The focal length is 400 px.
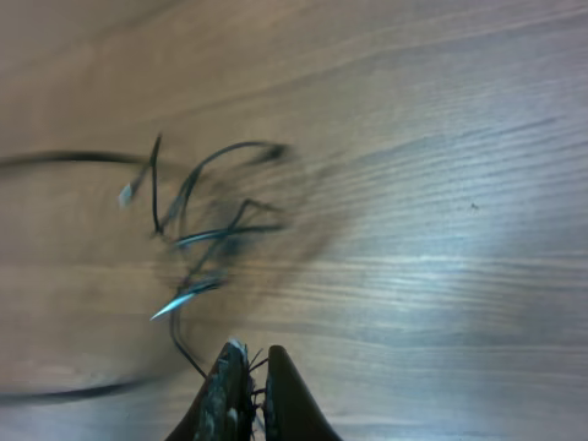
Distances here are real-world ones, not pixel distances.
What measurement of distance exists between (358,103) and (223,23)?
0.747ft

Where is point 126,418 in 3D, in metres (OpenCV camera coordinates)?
(-0.244, 0.288, 0.559)

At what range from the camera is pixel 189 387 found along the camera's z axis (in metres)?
0.517

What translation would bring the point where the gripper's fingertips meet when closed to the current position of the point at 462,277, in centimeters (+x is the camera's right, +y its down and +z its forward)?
(16.8, 2.0, 29.8)

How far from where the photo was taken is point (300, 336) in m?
0.457

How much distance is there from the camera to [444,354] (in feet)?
1.300

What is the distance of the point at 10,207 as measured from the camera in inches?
27.64

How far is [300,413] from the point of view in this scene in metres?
0.062

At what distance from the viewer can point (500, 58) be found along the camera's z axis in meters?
0.389

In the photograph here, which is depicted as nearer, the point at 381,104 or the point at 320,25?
the point at 381,104

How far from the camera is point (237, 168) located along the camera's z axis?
503 mm

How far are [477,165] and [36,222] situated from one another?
69.0 cm

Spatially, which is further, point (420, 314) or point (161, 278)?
point (161, 278)

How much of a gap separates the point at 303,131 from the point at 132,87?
0.981ft

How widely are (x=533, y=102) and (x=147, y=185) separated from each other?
473 millimetres

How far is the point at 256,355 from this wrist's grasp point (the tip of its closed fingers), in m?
0.406

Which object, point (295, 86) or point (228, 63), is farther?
point (228, 63)

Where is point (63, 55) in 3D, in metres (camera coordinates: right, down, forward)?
(-0.405, -0.289, 0.662)

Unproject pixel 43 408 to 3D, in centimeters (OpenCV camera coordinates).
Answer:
(-42.4, 31.8, 63.7)

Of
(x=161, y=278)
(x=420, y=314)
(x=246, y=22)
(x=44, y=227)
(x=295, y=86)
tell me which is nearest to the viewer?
(x=420, y=314)

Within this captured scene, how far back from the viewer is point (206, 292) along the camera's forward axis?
1.683 ft

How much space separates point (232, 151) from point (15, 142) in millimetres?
491

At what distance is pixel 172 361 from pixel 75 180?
339mm

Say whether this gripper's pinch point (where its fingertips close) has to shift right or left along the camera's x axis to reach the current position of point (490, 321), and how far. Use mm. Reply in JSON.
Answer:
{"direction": "right", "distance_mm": 189}

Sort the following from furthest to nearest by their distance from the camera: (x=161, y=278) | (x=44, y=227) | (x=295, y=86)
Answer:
(x=44, y=227) → (x=161, y=278) → (x=295, y=86)

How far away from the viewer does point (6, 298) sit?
0.694 m

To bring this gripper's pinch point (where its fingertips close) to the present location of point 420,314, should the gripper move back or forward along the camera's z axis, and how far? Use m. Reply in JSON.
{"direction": "forward", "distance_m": 0.312}
